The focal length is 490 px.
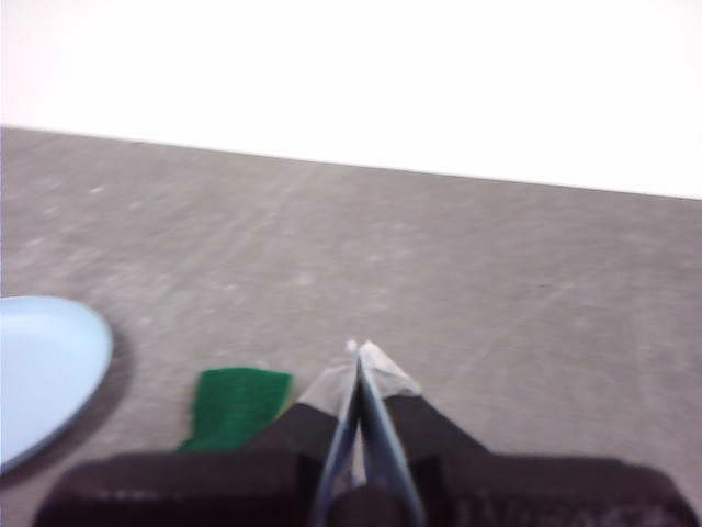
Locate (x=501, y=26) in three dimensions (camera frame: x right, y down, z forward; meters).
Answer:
(0.190, -0.315, 0.667)

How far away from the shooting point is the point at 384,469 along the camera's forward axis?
0.306 feet

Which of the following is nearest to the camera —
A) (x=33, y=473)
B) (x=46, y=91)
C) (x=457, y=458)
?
(x=457, y=458)

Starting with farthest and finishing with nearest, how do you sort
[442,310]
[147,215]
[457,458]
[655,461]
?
[147,215], [442,310], [655,461], [457,458]

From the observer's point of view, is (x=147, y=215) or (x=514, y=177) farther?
(x=514, y=177)

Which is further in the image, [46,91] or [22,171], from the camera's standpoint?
[46,91]

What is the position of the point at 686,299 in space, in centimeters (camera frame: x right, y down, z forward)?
(33.6, 3.8, 51.1)

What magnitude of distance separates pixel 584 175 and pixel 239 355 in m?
0.58

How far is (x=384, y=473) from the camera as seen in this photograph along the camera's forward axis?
0.307 ft

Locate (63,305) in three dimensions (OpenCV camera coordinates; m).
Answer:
(-0.259, 0.038, 0.434)

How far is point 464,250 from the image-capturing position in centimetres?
58.0

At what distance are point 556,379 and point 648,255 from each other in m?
0.27

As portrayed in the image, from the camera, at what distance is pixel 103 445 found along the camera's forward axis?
34.4 cm

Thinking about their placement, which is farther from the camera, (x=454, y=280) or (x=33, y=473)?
(x=454, y=280)

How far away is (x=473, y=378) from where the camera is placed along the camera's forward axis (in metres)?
0.41

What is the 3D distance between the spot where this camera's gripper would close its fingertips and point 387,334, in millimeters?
321

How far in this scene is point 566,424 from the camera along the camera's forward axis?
0.37 metres

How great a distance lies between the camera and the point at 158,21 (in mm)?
752

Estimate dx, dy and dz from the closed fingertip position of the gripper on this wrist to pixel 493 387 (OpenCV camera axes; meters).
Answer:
(0.108, 0.075, 0.266)

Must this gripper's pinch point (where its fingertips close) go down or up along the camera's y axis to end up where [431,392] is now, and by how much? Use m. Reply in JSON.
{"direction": "down", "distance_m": 0.078}

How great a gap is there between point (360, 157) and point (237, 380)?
0.52 meters

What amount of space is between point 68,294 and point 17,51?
1.937 ft

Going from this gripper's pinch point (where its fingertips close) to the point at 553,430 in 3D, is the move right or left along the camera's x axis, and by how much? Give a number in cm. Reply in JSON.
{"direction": "right", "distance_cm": 14.2}

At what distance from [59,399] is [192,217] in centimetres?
30.5

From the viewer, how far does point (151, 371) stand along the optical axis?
1.325 ft

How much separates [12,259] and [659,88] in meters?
0.82

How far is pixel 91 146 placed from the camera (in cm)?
82.9
